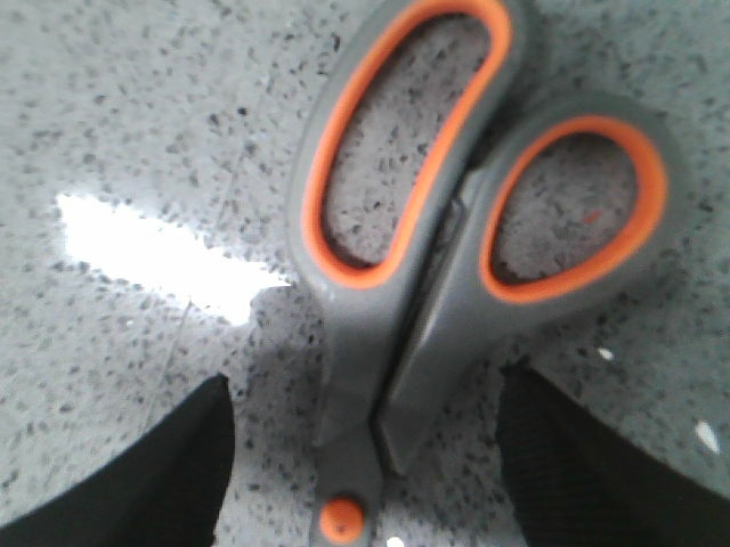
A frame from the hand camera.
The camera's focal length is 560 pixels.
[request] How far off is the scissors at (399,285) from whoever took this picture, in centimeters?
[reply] roughly 11.9 cm
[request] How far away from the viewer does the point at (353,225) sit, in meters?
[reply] roughly 0.129 m
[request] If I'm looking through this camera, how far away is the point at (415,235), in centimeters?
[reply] roughly 11.8 cm
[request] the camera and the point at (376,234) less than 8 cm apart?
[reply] no
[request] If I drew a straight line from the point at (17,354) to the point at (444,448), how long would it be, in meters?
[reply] roughly 0.105 m
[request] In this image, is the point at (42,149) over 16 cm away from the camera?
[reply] no
